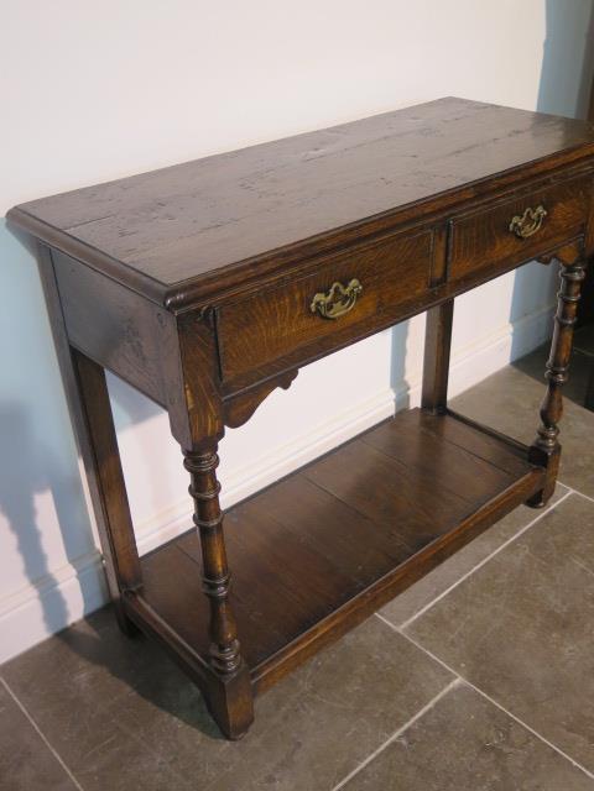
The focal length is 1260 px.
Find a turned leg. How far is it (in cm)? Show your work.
Location: (218, 596)
Opposite edges: (201, 448), (235, 737)
Apparent span = √((235 − 201)² + (737 − 448)²) = 291 px
Actual span ≈ 48.3 cm
Distance = focal length × actual span ÷ apparent span = 1260 × 48.3 ÷ 291 = 209.1 cm
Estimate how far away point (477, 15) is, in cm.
264.0
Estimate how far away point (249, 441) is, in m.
2.596
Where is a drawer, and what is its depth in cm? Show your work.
Location: (323, 296)
Opposite edges: (219, 352), (430, 253)
Apparent span = √((430 − 219)² + (352 − 253)²) = 233 px
Actual span ≈ 35.7 cm
Distance = focal length × actual span ÷ apparent span = 1260 × 35.7 ÷ 233 = 193.1 cm
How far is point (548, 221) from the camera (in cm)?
224.4
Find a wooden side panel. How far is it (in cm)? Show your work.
Location: (116, 328)
Opposite edges: (52, 252), (170, 404)
Apparent span = √((170 − 52)² + (404 − 252)²) = 192 px
Actual span ≈ 29.4 cm
Distance = focal length × actual span ÷ apparent span = 1260 × 29.4 ÷ 192 = 192.9 cm
